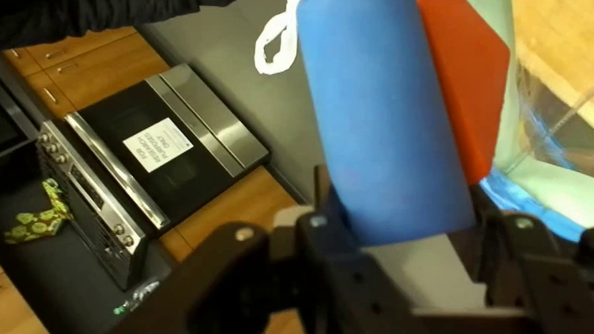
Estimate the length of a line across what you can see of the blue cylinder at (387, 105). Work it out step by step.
Real size ≈ 3.6 cm
Opposite edges: (318, 124), (440, 91)
Size in pixels = √((440 − 318)² + (124 − 91)²) = 126 px
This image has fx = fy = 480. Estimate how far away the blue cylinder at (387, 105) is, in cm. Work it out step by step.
Depth = focal length × real size / size in pixels = 480 × 3.6 / 126 = 13.7 cm
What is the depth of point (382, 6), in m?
0.14
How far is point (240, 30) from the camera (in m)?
2.37
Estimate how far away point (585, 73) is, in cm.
48.2
